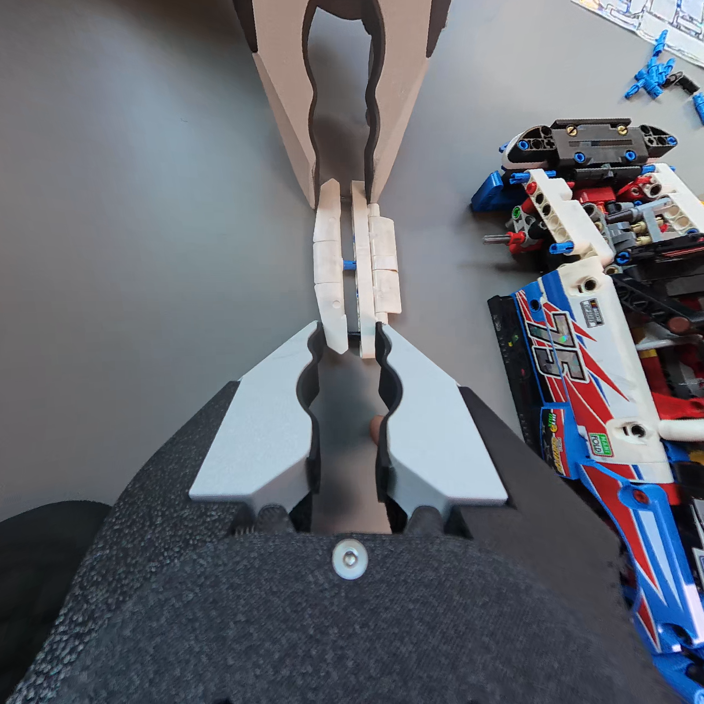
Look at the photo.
Measured point to point, the surface at [699, 462] and the blue pin at [348, 264] are seventeen centimetres apart.
Comparing the surface at [663, 112] and the blue pin at [348, 264], the smaller distance from the camera belongs to the blue pin at [348, 264].
The image puts the surface at [605, 173] at a depth of sixteen centimetres.
